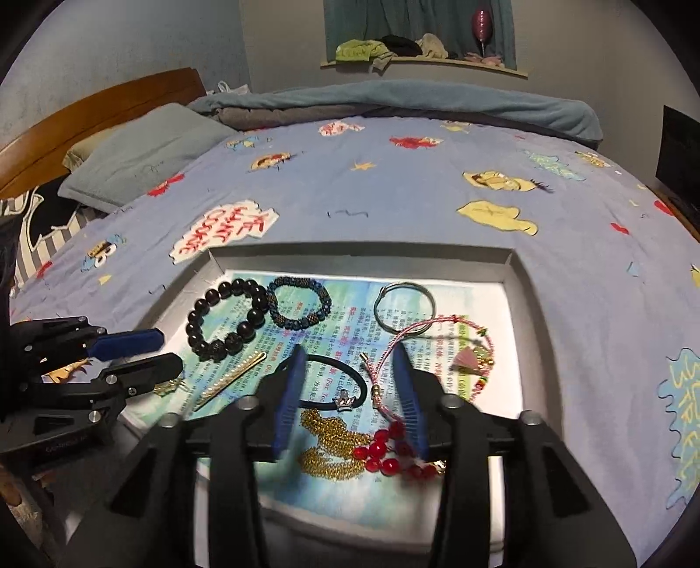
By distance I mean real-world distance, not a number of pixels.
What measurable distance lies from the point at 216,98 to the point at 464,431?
1459 mm

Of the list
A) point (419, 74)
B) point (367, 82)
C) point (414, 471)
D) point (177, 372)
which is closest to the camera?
point (414, 471)

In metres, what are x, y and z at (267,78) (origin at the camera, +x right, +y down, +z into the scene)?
(-0.674, -1.758, 1.706)

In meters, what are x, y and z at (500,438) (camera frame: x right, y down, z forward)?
(0.045, 0.044, 0.060)

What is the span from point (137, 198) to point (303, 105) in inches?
28.05

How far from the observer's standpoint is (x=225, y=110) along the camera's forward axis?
37.04 inches

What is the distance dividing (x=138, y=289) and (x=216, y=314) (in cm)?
15.3

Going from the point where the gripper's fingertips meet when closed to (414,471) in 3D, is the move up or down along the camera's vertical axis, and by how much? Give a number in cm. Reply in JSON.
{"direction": "down", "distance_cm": 5.7}

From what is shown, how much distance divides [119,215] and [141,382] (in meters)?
0.61

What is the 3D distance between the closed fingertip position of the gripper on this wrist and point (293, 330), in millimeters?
80

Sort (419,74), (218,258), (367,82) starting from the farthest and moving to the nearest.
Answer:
(419,74) → (367,82) → (218,258)

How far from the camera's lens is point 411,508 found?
94mm

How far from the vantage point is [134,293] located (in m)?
0.26

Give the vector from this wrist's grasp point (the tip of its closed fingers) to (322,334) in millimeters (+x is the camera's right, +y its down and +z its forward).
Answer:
(-18, -2, 62)

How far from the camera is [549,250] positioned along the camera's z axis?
0.718 feet

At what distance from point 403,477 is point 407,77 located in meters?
2.23

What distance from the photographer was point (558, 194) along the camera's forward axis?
316 millimetres

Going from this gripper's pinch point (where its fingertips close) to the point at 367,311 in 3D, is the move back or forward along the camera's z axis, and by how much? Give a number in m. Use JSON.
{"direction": "forward", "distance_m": 0.070}

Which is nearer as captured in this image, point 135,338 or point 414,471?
point 414,471

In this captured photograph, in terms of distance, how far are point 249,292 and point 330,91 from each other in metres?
0.99

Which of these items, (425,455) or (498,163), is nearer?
(425,455)

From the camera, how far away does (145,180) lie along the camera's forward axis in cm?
56.0

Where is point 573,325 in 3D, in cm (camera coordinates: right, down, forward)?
(17.5, 3.0, 15.1)

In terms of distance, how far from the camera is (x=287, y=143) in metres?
0.67

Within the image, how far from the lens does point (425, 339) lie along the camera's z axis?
17.2cm

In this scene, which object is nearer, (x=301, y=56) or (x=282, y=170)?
(x=282, y=170)

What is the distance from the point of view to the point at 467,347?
0.16m
